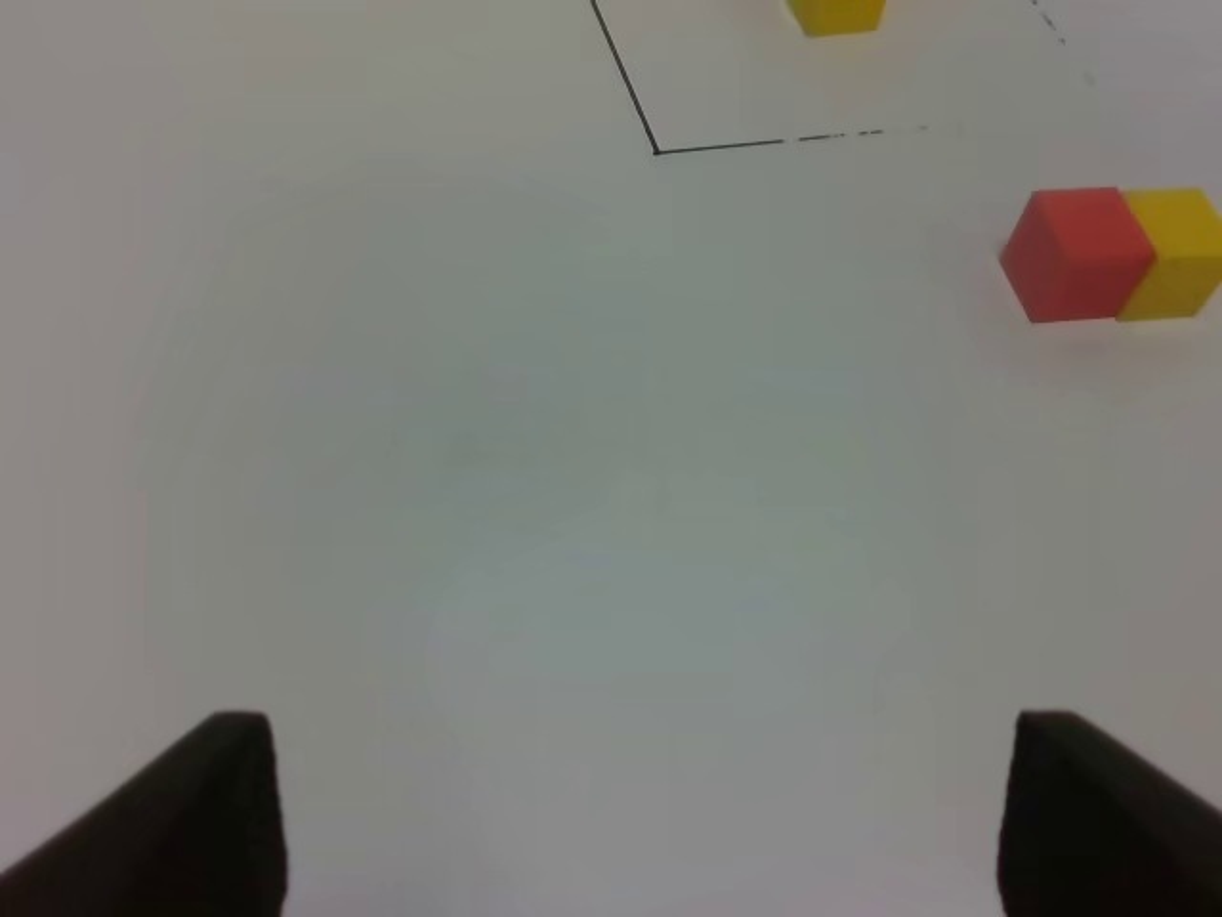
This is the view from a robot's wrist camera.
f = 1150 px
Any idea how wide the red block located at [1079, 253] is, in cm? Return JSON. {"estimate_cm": 6.4}
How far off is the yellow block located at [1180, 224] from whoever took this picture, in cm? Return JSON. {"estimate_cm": 45.9}
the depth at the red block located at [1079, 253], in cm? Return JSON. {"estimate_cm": 45.3}
